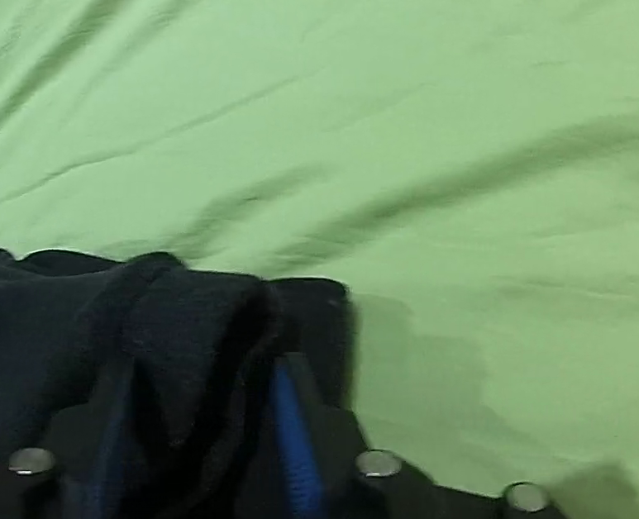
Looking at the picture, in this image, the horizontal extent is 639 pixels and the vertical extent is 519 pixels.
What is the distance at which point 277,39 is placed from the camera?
0.669ft

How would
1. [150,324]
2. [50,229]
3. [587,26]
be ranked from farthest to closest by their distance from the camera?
[50,229] > [587,26] > [150,324]

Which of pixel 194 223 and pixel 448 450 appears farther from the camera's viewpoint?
pixel 194 223

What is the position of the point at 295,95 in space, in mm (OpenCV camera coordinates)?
(-8, -65, 194)

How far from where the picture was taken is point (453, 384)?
0.485 feet

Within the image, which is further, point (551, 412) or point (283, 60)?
point (283, 60)

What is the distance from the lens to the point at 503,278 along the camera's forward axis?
15.3cm

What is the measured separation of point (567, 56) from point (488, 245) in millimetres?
78

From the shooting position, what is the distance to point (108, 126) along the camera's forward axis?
0.779ft

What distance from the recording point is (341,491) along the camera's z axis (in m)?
0.078

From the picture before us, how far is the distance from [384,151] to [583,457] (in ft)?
0.392

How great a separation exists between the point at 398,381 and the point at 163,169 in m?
0.135

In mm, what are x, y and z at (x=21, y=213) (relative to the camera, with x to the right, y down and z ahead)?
(-169, -26, 253)

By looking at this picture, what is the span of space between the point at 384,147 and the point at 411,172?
14mm

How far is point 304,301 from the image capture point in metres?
0.163

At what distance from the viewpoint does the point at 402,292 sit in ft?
0.539

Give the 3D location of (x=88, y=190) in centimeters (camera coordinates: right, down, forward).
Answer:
(-11.4, -3.4, 23.2)

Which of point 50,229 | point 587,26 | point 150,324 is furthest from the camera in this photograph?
point 50,229

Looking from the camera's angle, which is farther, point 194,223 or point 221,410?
point 194,223

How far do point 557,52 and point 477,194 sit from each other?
0.066 metres

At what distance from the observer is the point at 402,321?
161 mm

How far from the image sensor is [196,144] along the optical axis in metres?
0.209

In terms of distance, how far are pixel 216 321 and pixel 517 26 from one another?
156 millimetres
